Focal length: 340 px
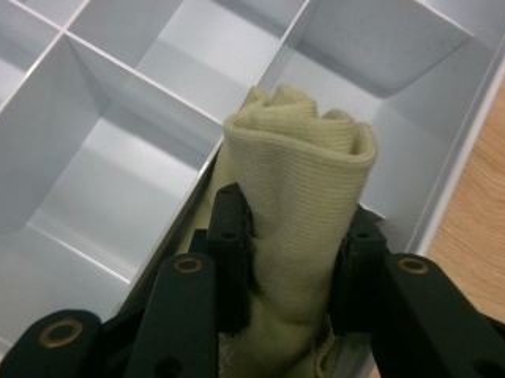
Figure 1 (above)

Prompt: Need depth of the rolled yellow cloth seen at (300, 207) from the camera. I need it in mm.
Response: 71

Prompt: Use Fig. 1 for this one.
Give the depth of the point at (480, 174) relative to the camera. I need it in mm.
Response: 178

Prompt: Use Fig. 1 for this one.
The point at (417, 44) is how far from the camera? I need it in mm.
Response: 143

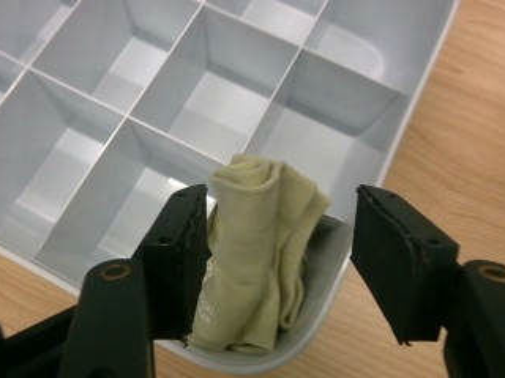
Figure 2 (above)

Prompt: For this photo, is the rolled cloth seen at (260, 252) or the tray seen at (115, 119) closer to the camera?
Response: rolled cloth

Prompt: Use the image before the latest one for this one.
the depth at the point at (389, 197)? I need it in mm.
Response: 120

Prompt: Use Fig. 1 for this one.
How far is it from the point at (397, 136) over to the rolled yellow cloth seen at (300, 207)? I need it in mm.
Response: 92

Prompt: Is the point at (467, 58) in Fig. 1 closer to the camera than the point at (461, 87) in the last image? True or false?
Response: True

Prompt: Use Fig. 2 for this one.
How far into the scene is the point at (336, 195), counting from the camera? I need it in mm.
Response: 212

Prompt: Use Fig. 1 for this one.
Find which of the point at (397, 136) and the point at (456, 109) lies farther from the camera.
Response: point at (397, 136)

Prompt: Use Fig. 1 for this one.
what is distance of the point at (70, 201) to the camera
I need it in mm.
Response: 152

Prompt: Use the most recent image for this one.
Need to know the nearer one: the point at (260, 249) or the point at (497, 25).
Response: point at (260, 249)

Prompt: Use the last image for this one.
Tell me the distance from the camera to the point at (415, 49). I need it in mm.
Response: 212

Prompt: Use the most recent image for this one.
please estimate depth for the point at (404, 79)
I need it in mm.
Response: 206

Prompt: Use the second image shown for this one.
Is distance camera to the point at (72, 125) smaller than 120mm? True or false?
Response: False

